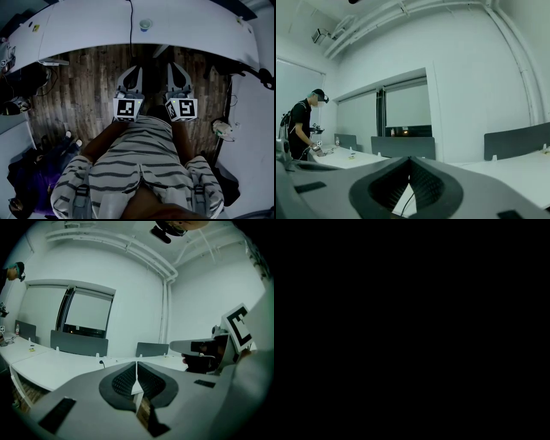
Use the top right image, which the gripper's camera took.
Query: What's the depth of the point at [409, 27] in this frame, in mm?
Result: Approximately 1231 mm
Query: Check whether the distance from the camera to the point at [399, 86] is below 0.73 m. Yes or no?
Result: No
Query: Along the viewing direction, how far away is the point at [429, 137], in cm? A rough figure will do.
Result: Approximately 83 cm
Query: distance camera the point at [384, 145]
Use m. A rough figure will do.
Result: Approximately 1.01 m
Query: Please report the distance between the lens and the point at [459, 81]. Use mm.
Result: Approximately 882 mm
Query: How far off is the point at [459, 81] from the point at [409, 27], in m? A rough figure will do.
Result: Approximately 1.20 m
